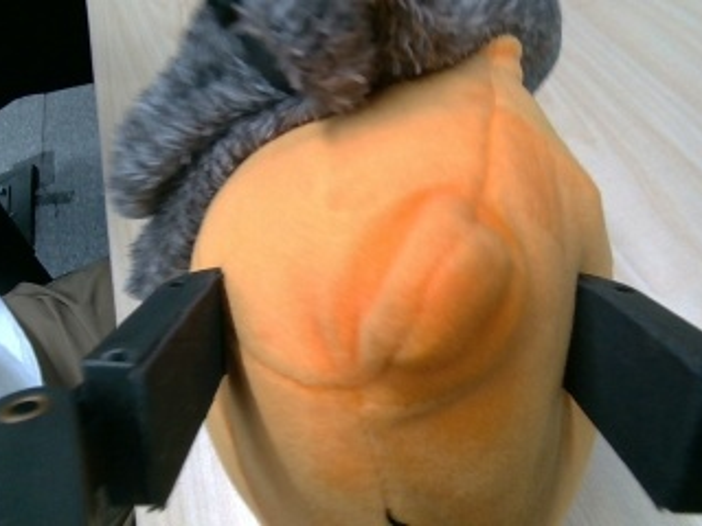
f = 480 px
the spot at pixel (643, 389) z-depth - 0.073 meters
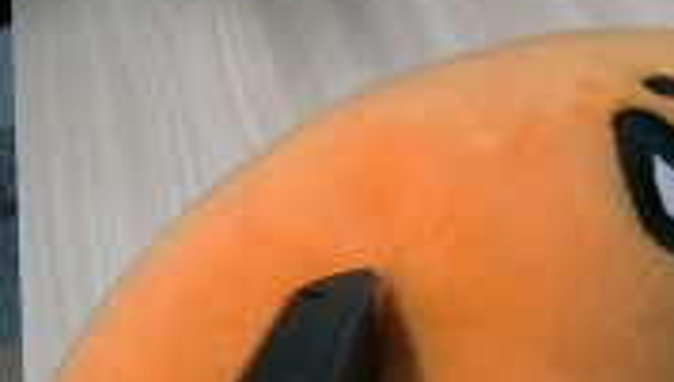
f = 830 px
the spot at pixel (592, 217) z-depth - 0.092 meters
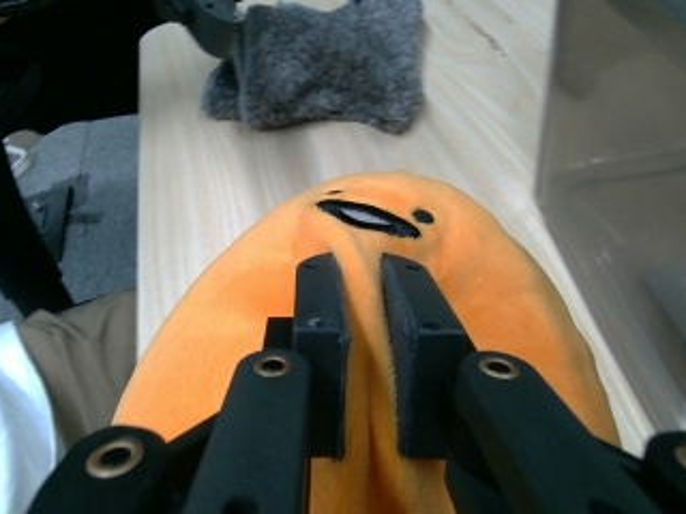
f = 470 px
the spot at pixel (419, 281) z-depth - 0.087 meters
